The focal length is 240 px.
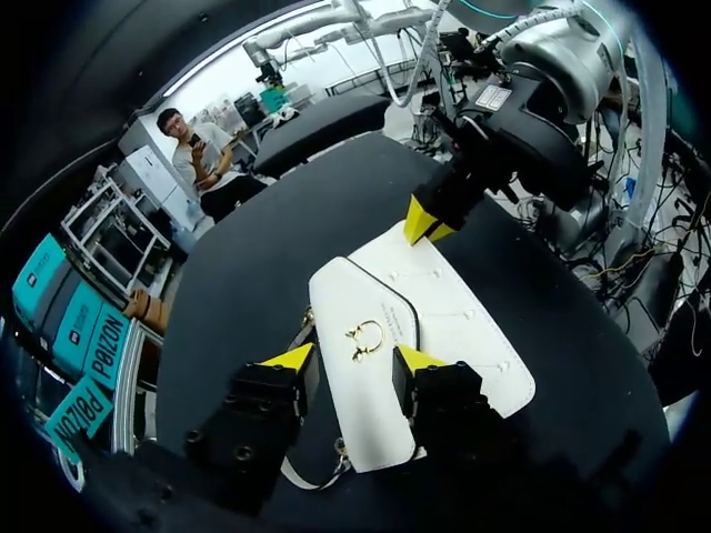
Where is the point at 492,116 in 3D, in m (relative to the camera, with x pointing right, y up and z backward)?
(0.095, 0.103, -0.118)

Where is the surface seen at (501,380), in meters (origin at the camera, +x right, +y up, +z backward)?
(0.085, -0.068, -0.105)

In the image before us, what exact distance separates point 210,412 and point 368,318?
27.4cm

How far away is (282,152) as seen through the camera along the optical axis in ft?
3.003

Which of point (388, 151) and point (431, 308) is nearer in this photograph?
point (431, 308)

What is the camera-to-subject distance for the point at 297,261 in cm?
35.5

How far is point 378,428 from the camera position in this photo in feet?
0.416

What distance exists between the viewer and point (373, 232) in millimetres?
327

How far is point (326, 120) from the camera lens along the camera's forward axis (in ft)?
3.203

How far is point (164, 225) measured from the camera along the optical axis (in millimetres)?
2827

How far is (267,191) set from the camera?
2.044ft

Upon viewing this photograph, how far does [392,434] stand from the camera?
0.393ft

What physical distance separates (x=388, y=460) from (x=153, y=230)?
4.035 m

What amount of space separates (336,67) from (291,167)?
4.112 meters

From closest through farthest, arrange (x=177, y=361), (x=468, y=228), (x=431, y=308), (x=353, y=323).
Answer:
(x=431, y=308) < (x=353, y=323) < (x=468, y=228) < (x=177, y=361)

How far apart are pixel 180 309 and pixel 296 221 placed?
353mm

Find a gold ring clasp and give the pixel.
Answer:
(364, 338)

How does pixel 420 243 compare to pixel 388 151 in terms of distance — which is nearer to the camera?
pixel 420 243
